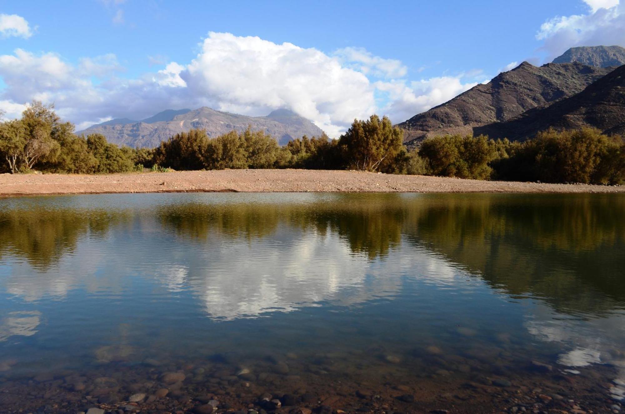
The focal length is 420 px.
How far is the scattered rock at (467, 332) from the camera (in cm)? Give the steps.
Edges: (456, 330), (475, 333)
Actual size ≈ 31.8 cm
Size in the image = √((475 − 456)² + (333 − 330)²) = 19 px
Depth = focal length × actual size ÷ size in the image = 420 × 31.8 ÷ 19 = 702.9 cm
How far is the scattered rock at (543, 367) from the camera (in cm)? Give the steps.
Edges: (530, 363), (552, 368)
Actual size ≈ 29.6 cm
Size in the image = √((552 − 530)² + (368 − 363)²) = 23 px
Depth = focal length × actual size ÷ size in the image = 420 × 29.6 ÷ 23 = 540.5 cm
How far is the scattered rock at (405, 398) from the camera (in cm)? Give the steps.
Edges: (396, 398), (414, 398)
Actual size ≈ 19.8 cm
Size in the image = 414 − 396 = 18 px
Depth = focal length × actual size ÷ size in the image = 420 × 19.8 ÷ 18 = 462.0 cm
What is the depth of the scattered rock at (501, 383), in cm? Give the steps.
Edges: (491, 382), (511, 383)
Actual size ≈ 24.0 cm
Size in the image = √((511 − 491)² + (383 − 382)²) = 20 px
Depth = focal length × actual size ÷ size in the image = 420 × 24.0 ÷ 20 = 504.0 cm
